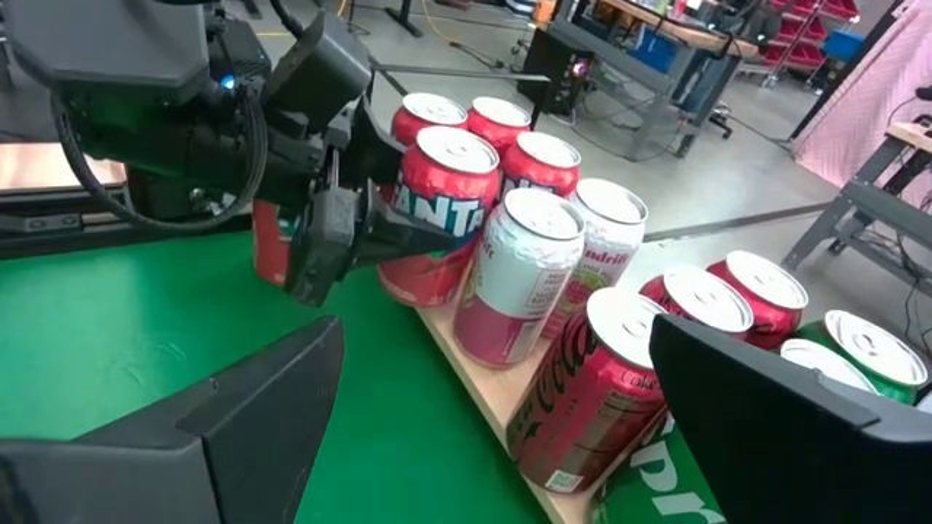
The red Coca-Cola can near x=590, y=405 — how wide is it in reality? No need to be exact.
6cm

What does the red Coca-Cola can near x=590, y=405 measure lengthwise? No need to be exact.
13cm

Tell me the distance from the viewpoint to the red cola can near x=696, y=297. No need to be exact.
27cm

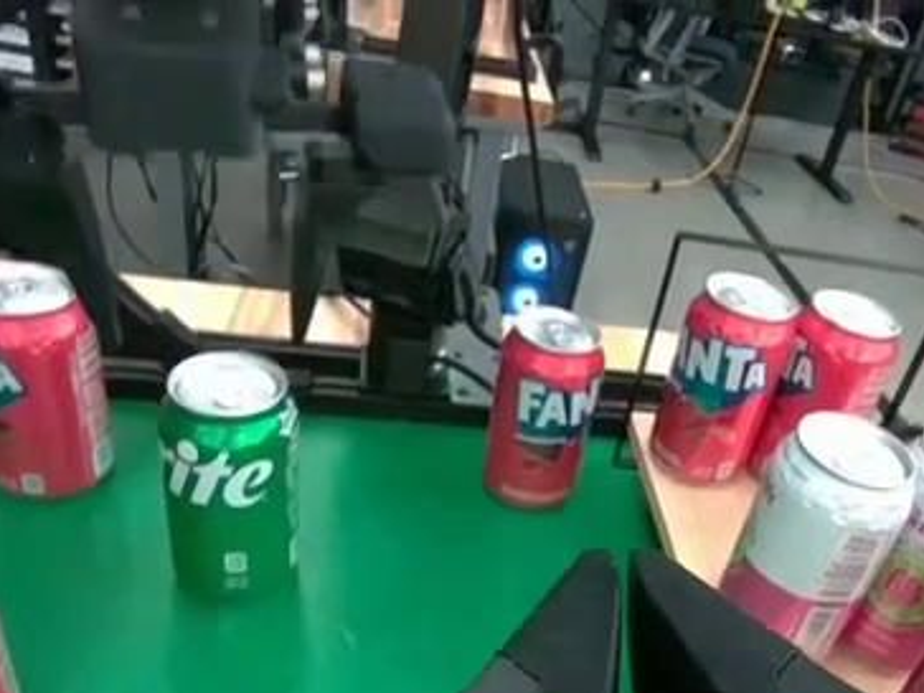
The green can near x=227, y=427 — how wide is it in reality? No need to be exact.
6cm

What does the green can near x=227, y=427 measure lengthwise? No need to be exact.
13cm

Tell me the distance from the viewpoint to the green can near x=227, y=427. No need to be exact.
38cm

